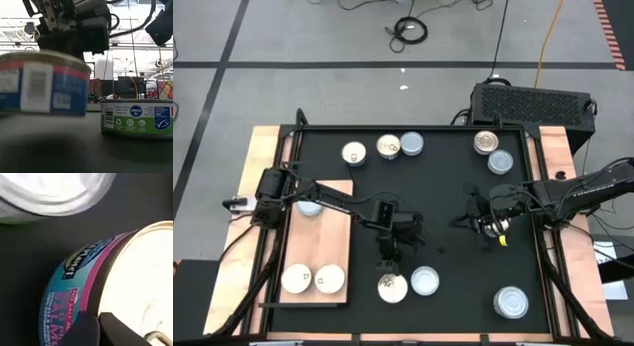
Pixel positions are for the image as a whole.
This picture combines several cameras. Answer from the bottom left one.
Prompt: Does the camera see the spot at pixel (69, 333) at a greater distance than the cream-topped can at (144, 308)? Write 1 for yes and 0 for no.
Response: 0

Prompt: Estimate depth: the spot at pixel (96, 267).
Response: 119 millimeters.

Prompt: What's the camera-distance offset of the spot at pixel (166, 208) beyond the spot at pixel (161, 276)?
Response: 114 millimeters.

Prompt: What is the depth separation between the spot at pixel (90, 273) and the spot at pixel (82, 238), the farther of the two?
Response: 66 millimeters.

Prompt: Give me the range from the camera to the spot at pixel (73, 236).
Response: 179 millimeters.

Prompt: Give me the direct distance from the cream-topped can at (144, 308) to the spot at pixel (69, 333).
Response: 44 millimeters.

